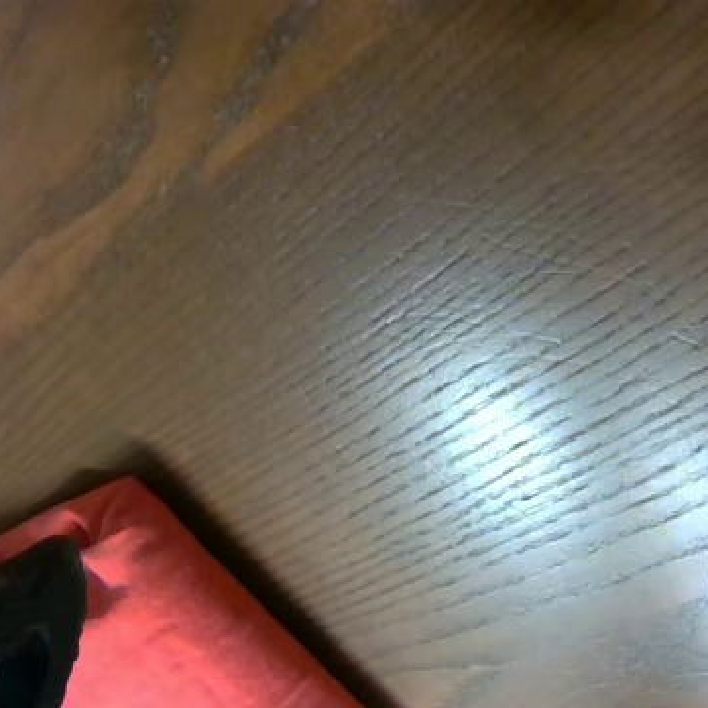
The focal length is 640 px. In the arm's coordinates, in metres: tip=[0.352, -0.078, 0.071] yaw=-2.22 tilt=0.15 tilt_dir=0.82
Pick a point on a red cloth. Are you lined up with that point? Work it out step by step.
Red cloth: at (187, 646)
Going straight down, the gripper lands at: (442, 360)
Gap right in the picture ≈ -0.073 m
Gap up in the picture ≈ -0.088 m
Picture right, in the arm's axes = (cos(yaw), sin(yaw)) = (cos(-2.22), sin(-2.22)) = (-0.605, -0.797)
Picture up, in the arm's axes = (-sin(yaw), cos(yaw)) = (0.797, -0.605)
Move = gap right * picture right + gap up * picture up = -0.073 * (-0.605, -0.797) + (-0.088) * (0.797, -0.605) = (-0.026, 0.111) m
New position = tip + move = (0.352, -0.078) + (-0.026, 0.111) = (0.326, 0.033) m
Length of the move = sqrt((-0.026)^2 + 0.111^2) = 0.114 m
Lined up (within 0.02 m)? 0.114 >= 0.02, so no
